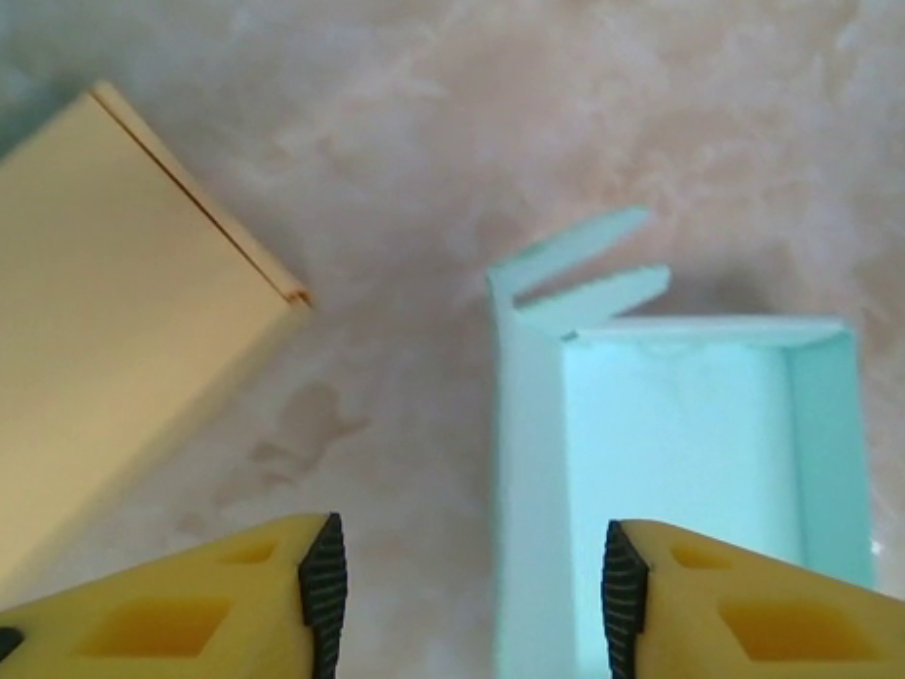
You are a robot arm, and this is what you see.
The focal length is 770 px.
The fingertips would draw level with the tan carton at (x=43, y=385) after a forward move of 13 cm.
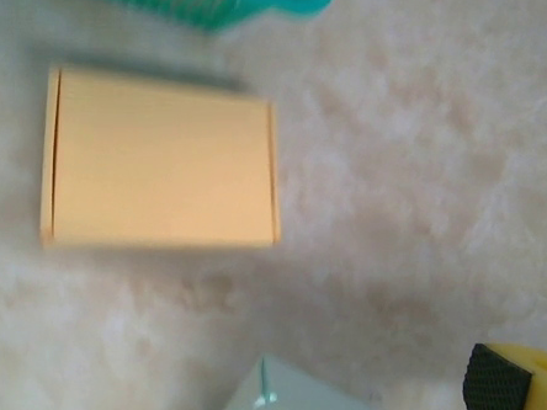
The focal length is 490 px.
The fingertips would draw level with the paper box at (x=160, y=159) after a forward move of 21 cm.
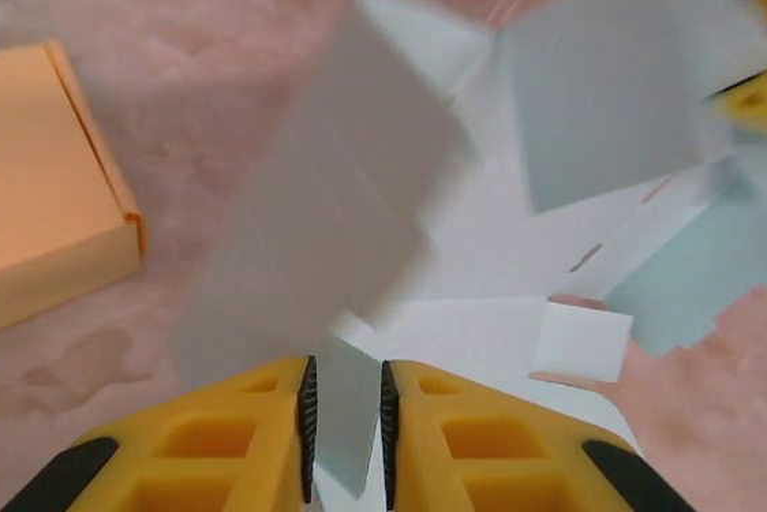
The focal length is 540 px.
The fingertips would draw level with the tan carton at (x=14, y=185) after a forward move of 11 cm.
